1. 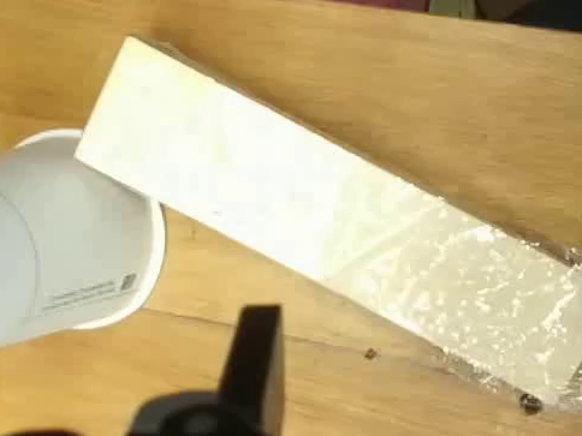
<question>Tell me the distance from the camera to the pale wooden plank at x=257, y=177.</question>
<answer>13.4 in.</answer>
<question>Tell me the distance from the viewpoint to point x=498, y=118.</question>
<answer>13.5 in.</answer>
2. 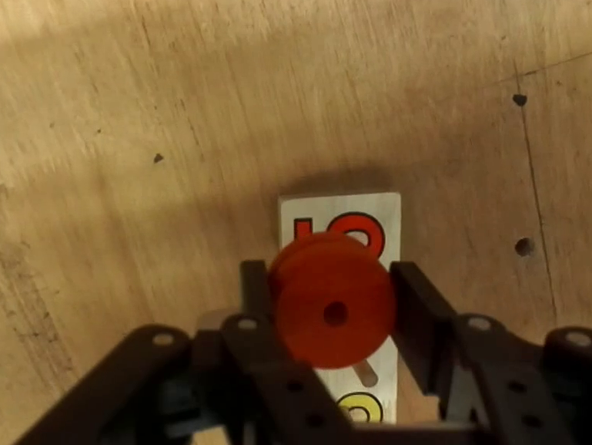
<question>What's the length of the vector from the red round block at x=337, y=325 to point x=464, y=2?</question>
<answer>6.4 in.</answer>
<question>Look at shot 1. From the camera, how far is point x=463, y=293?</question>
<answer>13.1 in.</answer>
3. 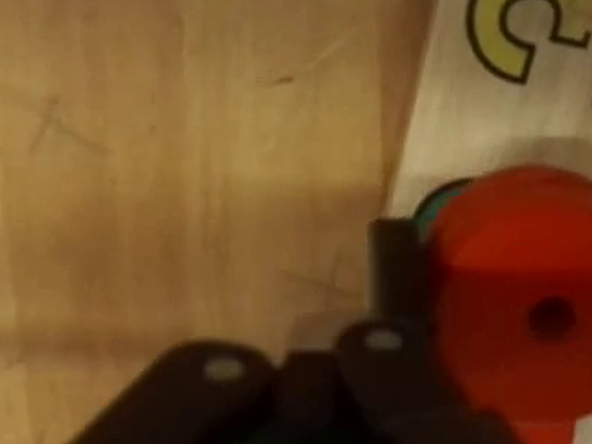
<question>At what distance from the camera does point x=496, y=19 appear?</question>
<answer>7.8 in.</answer>
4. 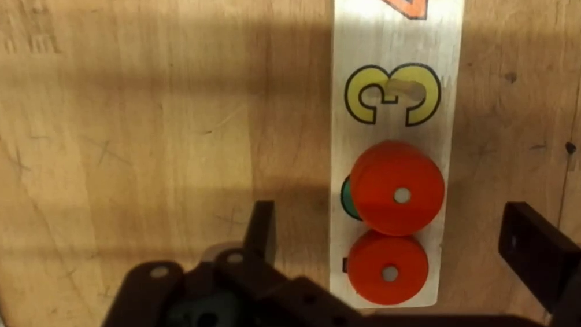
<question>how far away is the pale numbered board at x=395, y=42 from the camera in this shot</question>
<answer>6.8 in.</answer>
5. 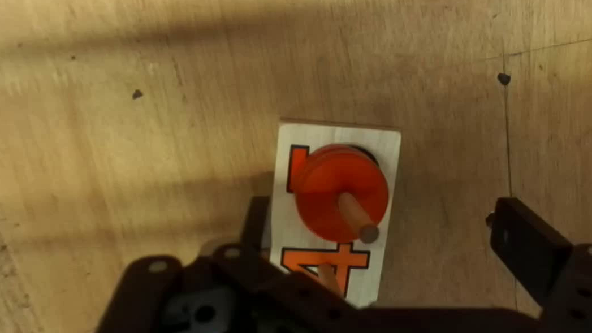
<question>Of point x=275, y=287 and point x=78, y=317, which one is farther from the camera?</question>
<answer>Point x=78, y=317.</answer>
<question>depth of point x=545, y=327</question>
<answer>3.1 in.</answer>
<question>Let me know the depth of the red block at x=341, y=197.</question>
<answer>7.0 in.</answer>
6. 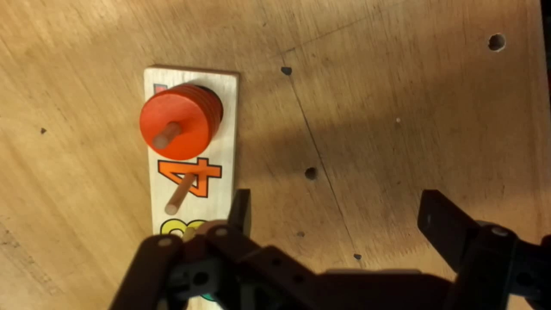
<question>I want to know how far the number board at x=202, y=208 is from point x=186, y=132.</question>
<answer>2.8 in.</answer>
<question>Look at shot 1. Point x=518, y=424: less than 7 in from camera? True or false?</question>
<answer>False.</answer>
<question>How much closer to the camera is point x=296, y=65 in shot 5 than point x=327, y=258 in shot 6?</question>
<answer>2.4 in.</answer>
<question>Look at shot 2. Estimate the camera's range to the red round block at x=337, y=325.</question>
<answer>6.3 in.</answer>
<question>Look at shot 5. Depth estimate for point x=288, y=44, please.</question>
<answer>6.9 in.</answer>
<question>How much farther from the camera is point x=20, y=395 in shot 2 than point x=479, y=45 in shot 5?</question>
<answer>3.2 in.</answer>
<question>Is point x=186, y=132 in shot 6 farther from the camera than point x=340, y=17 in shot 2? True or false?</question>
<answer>False.</answer>
